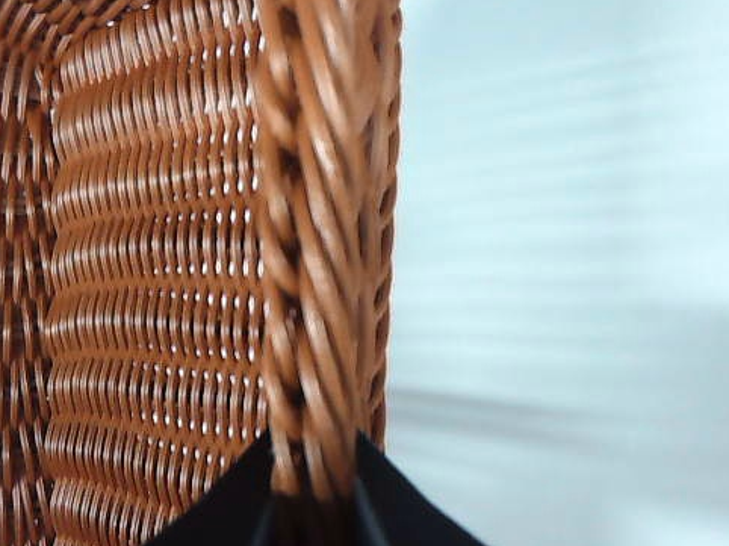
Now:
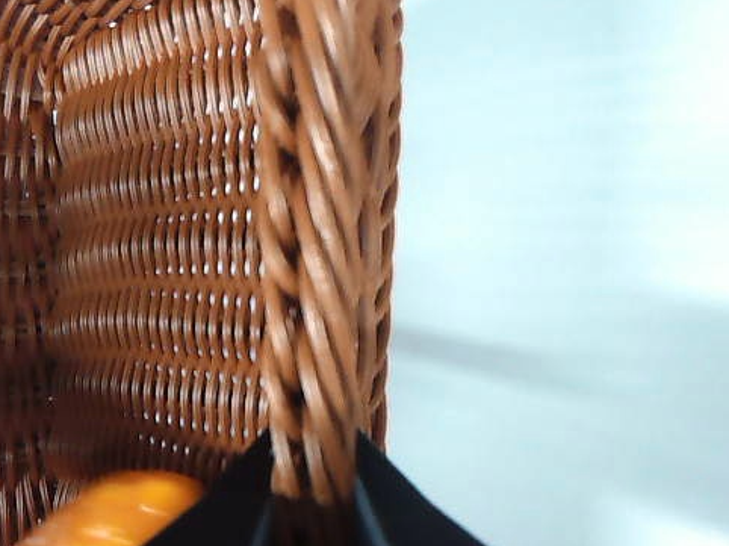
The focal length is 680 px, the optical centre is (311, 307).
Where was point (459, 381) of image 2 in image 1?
hidden
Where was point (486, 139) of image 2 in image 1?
hidden
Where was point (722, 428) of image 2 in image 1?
[546, 496]
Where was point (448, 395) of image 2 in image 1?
hidden
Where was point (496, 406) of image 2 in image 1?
hidden
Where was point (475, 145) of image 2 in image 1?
hidden
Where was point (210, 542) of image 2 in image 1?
on the gripper
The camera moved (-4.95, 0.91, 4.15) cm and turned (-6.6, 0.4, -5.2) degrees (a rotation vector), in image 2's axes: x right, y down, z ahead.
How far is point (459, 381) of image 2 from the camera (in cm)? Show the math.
In image 1: hidden, so can't triangulate
Depth ~ 26.8 cm
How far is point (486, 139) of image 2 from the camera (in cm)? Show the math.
In image 1: hidden, so can't triangulate
Depth ~ 28.5 cm
